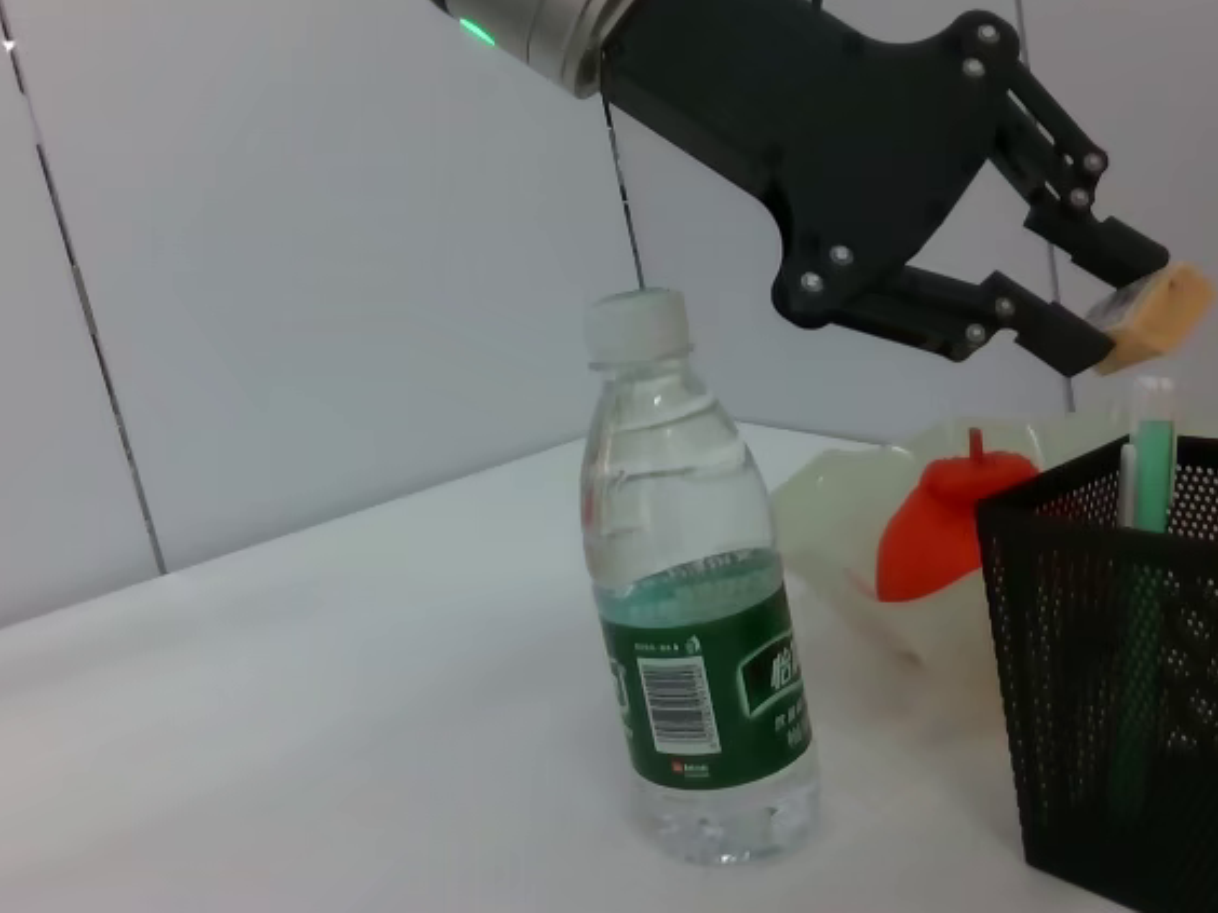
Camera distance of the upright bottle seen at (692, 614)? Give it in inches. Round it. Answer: 15in
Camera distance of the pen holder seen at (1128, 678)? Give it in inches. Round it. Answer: 13in
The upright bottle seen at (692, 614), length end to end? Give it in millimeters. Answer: 178mm
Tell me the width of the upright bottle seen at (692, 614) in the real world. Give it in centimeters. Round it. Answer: 6cm
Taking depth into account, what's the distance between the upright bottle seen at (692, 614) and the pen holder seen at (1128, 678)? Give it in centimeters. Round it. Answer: 12cm
